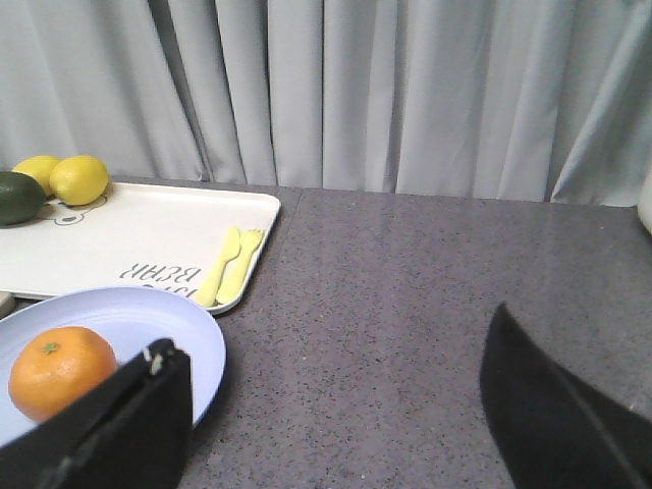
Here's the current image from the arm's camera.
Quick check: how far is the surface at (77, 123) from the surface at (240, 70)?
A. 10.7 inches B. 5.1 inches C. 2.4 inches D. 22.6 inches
A
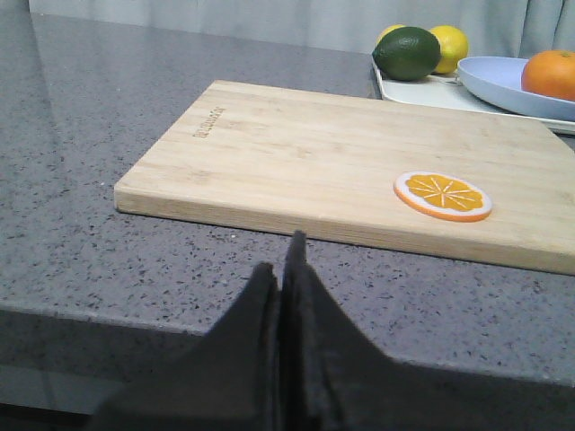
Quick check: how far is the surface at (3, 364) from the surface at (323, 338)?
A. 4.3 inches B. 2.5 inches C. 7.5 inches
C
